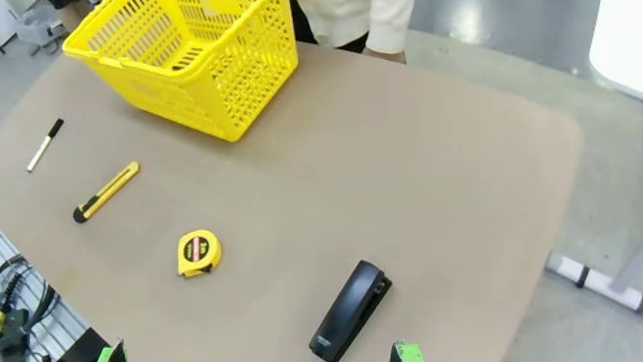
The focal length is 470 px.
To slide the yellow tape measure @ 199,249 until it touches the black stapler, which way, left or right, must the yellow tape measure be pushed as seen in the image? right
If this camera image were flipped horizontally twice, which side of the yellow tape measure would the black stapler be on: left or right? right
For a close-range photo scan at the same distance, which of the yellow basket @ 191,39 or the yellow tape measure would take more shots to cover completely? the yellow basket
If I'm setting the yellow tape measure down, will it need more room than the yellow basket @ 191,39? no
